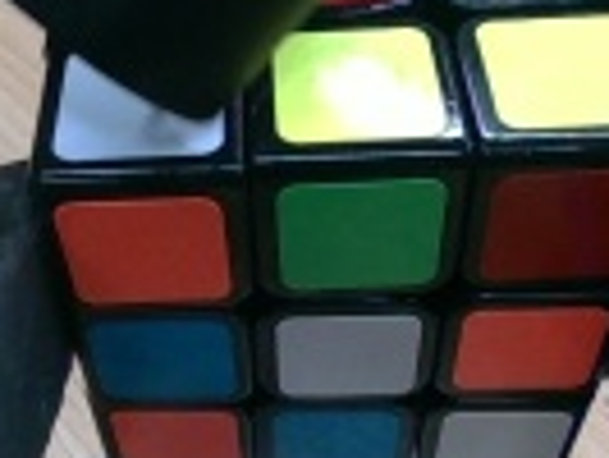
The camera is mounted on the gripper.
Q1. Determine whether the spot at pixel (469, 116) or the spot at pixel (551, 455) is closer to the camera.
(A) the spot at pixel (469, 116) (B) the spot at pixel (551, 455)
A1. (A)

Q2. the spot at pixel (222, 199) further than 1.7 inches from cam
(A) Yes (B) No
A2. (A)

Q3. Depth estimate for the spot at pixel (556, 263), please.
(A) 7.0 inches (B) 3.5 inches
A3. (B)

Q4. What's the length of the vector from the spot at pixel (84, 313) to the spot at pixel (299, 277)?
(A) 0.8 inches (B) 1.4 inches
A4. (A)

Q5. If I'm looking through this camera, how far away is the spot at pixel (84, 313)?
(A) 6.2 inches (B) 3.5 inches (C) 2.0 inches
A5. (B)

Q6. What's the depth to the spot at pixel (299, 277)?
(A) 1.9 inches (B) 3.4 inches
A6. (B)

